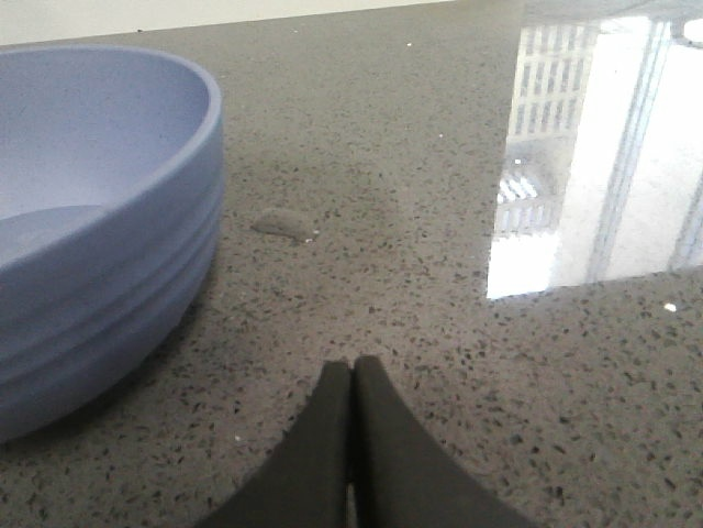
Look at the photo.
Work out how far the light blue bowl @ [100, 220] is from the speckled grey countertop @ [439, 253]. I need it in cm. Format: JSON Answer: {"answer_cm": 13.1}
dist the spot at [104, 383] to the spot at [210, 392] in cm? Format: JSON Answer: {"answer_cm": 3.0}
What's the length of the vector from the spot at [235, 418] to the spot at [38, 110] in cm? Format: JSON Answer: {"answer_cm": 13.9}
Find the distance between the light blue bowl @ [100, 220] and the camera. I need it in cm. Format: JSON Answer: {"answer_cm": 10.6}
How far from the camera would you say the speckled grey countertop @ [439, 253] is in cm? Format: JSON Answer: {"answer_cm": 20.7}
